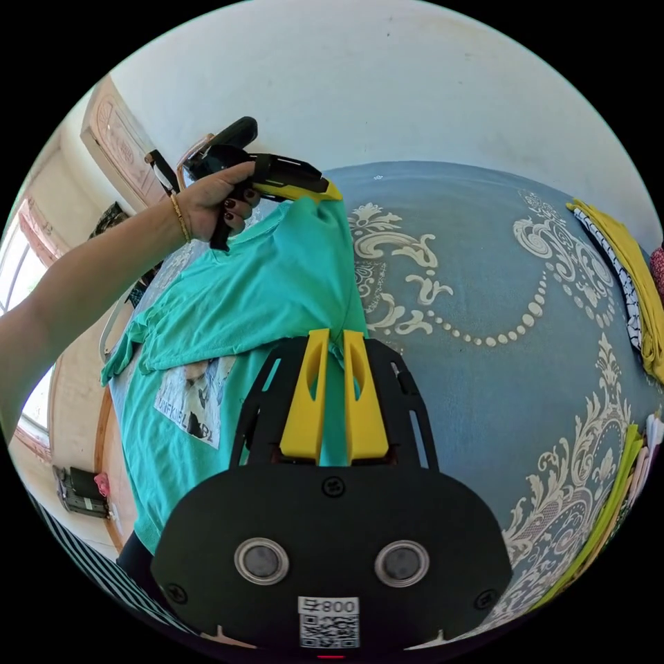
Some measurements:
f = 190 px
Question: Which of pixel (279,393) and pixel (393,314) is at the greater distance from the camera? Reply in plain English.
Answer: I'd go with pixel (393,314).

Question: Compared to pixel (400,413), how much farther from the lens is pixel (438,225), in mm? A rough figure will do. Reply in plain English.
Answer: Approximately 161mm.

Question: What's the z-distance of pixel (469,478) from the camera, in mm? A rough figure will do. Reply in plain English.
Answer: Roughly 106mm from the viewpoint.

